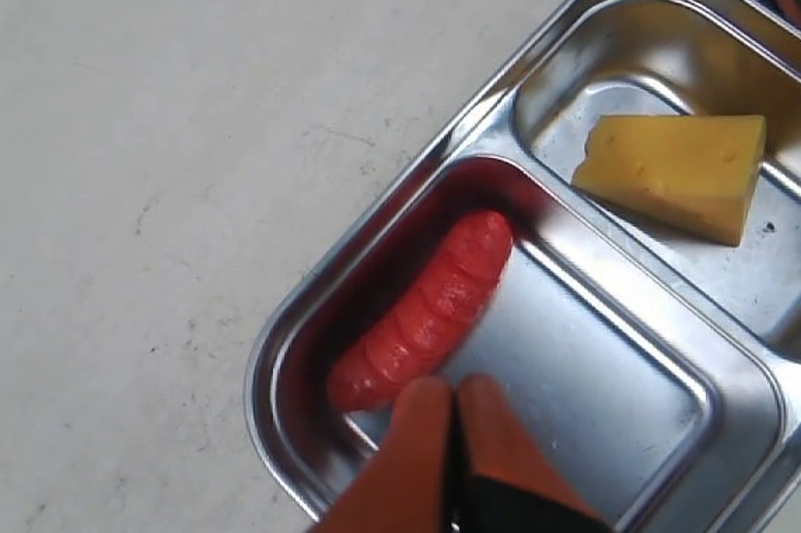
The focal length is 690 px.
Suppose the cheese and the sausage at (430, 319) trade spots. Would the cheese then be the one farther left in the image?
yes
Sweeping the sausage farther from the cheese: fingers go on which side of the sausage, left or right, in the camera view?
right
